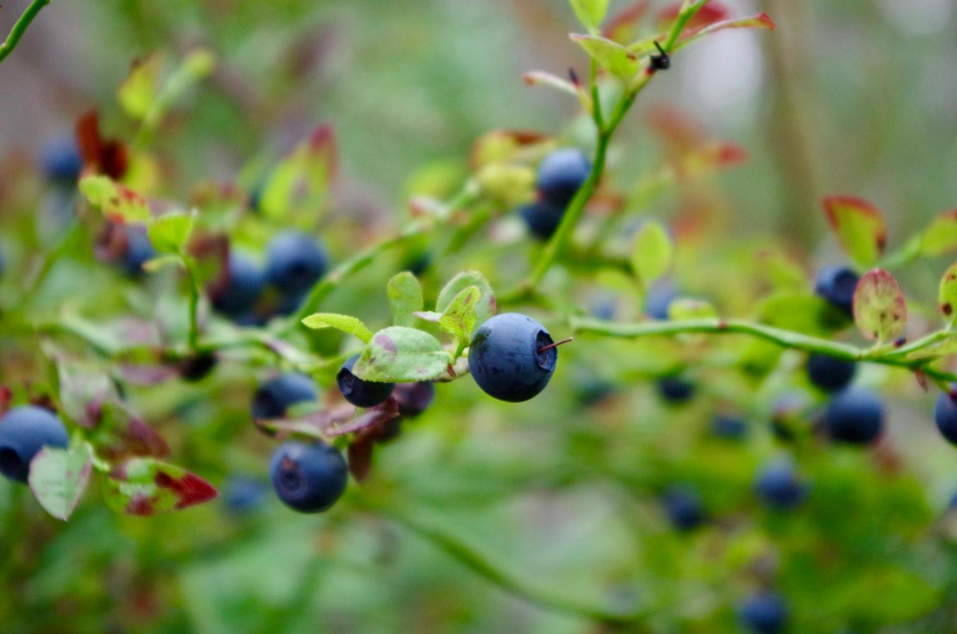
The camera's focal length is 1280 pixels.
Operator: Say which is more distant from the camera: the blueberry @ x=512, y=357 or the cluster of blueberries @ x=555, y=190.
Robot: The cluster of blueberries
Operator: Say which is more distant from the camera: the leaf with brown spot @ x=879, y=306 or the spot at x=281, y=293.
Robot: The spot at x=281, y=293
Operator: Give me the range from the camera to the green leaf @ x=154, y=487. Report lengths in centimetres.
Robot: Approx. 12.8 cm
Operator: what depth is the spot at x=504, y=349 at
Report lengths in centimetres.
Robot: Approx. 11.4 cm
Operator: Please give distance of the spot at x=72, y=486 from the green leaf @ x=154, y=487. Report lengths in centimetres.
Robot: Approx. 0.8 cm
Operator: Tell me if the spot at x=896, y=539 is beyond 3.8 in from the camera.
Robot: Yes
